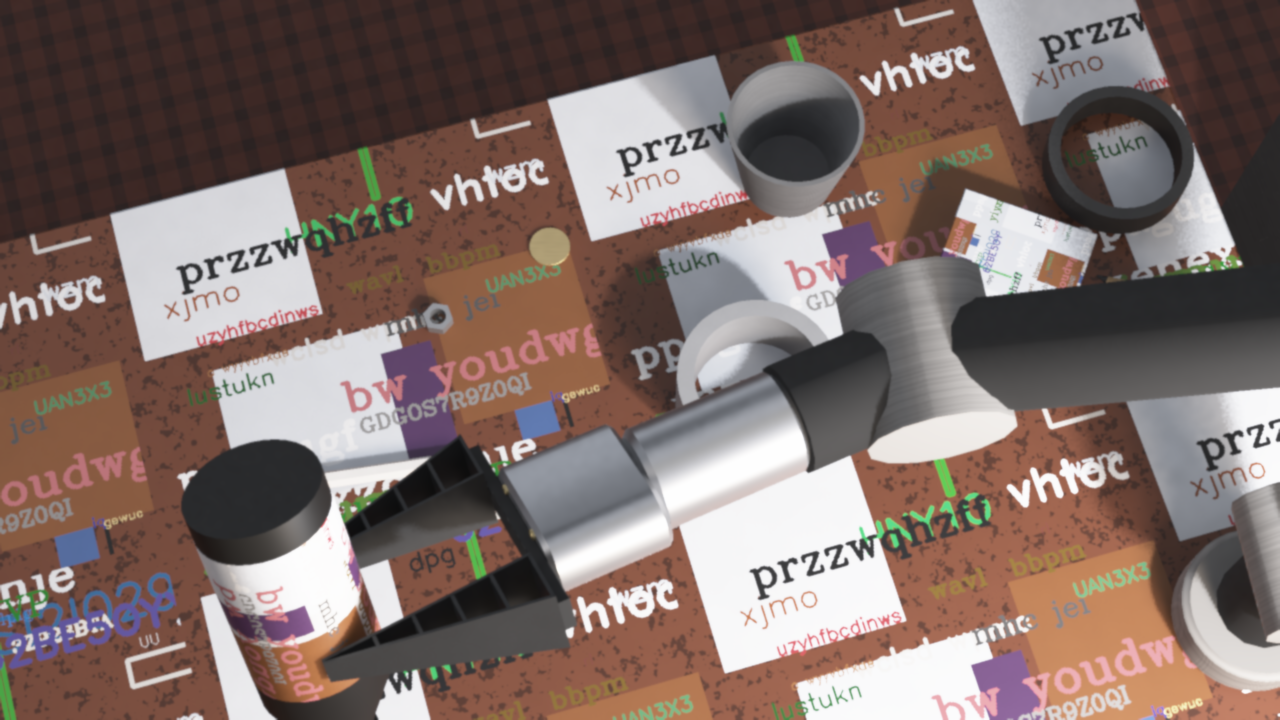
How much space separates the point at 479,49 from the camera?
225.7cm

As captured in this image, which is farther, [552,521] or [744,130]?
[744,130]

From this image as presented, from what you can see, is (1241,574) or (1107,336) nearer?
(1107,336)

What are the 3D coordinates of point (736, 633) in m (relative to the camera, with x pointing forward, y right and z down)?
(1.359, 0.057, 0.161)

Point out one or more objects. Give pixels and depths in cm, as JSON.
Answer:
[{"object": "cup", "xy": [793, 135], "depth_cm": 146.1}, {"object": "nut", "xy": [434, 311], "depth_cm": 142.0}]

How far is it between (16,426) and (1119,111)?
0.714 meters

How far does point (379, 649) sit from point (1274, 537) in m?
0.508

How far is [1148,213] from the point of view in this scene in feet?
4.671

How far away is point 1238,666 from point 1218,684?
0.116 ft

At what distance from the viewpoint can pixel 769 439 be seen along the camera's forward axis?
1014mm

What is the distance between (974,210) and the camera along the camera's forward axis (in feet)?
4.661

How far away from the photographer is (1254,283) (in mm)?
965

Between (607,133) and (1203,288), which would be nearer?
(1203,288)

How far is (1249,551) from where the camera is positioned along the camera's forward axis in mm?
1230

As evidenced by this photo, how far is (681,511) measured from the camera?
3.319 feet

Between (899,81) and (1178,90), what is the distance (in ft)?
2.792

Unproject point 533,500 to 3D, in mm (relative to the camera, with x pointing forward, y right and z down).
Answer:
(1006, -46, 61)

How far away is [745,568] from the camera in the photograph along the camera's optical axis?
4.501 feet
